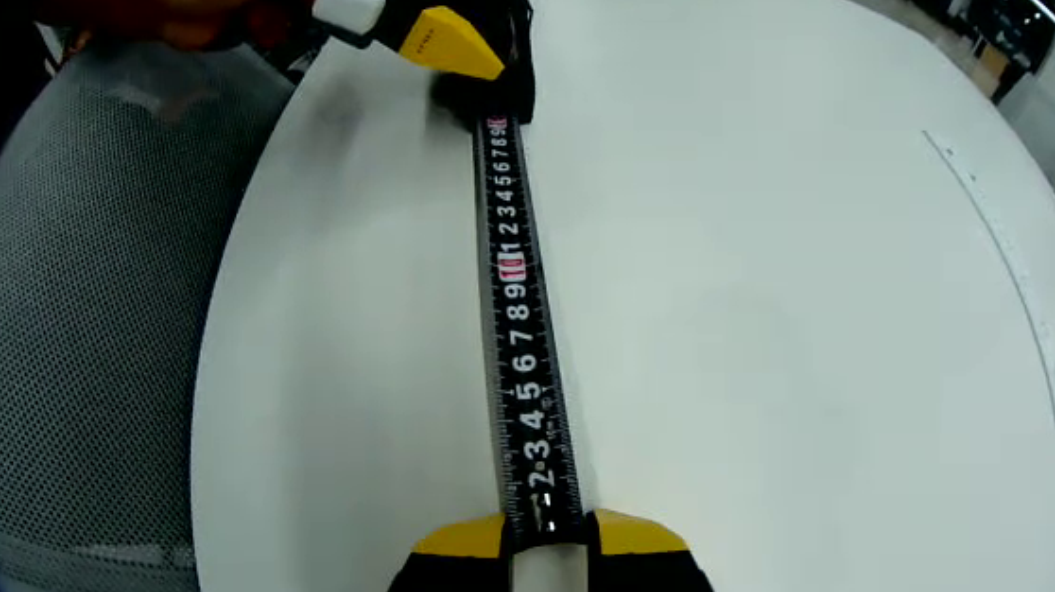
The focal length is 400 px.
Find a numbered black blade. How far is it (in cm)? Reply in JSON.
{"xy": [539, 487], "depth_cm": 11.3}
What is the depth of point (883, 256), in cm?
16.5
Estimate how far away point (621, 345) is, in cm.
15.2
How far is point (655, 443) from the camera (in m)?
0.14
